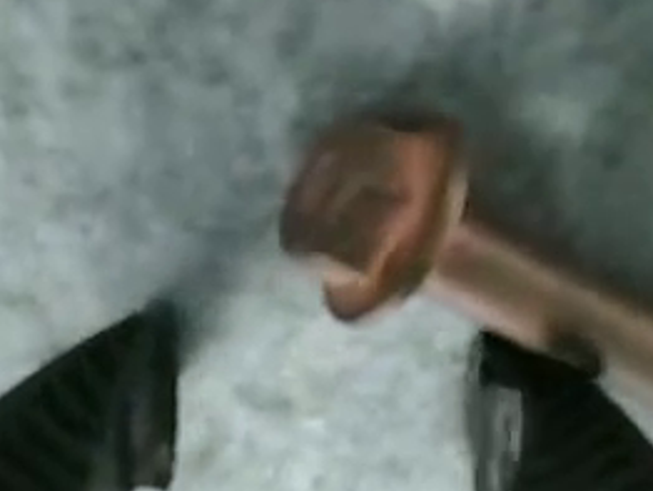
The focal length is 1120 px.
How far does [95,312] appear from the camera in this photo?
12.1cm

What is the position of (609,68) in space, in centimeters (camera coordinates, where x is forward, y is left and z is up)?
(10.5, -2.6, 1.7)

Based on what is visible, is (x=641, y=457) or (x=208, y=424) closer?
(x=641, y=457)

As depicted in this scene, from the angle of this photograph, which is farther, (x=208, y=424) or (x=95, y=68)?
(x=208, y=424)

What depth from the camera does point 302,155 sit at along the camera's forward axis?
11.1cm

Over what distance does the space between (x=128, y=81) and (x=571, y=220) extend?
0.046m

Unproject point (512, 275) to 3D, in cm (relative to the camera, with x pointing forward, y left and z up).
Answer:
(11.2, -1.8, -0.3)

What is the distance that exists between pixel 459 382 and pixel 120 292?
3.8 centimetres

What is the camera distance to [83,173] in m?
0.112

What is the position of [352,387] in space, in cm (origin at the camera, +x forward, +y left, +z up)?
(12.6, -0.3, -1.5)

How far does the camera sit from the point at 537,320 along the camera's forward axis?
114mm

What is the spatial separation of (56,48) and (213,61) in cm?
1.5

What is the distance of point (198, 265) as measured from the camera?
11.8 cm

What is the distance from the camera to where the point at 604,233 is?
114 mm

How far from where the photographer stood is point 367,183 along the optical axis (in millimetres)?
106

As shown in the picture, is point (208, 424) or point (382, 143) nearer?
point (382, 143)

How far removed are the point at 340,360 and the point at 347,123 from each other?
29 millimetres

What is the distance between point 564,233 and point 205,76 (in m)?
0.039

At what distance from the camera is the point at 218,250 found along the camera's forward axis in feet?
0.383

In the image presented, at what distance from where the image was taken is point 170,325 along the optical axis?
0.122 metres
